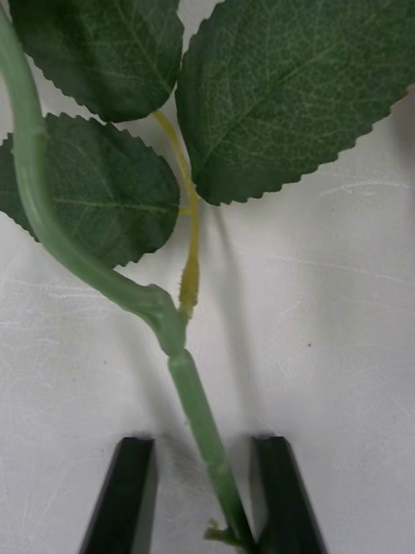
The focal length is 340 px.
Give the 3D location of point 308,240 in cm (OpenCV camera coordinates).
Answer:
(2.8, -1.0, 9.3)

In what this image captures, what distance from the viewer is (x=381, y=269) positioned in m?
0.094

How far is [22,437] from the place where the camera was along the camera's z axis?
3.99 inches

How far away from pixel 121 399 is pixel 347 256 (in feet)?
0.252

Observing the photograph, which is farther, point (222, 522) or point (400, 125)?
point (222, 522)

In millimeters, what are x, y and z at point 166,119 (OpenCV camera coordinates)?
(-10, -42, 89)

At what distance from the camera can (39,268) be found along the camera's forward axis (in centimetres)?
9.3

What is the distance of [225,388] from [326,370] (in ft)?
0.099

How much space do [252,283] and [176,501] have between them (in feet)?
0.241

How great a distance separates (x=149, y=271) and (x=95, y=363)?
0.031 meters

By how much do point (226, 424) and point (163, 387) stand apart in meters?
0.022

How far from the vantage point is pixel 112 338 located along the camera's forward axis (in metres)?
0.097

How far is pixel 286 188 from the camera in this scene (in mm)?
90

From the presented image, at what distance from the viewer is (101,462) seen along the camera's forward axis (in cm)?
10.4

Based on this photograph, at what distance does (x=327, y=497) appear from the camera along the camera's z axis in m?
0.106

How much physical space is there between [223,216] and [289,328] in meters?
0.037

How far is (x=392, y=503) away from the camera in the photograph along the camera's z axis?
107 millimetres

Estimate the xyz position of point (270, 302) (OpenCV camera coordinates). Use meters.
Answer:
(0.018, 0.007, 0.096)

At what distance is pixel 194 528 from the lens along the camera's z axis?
0.108 metres
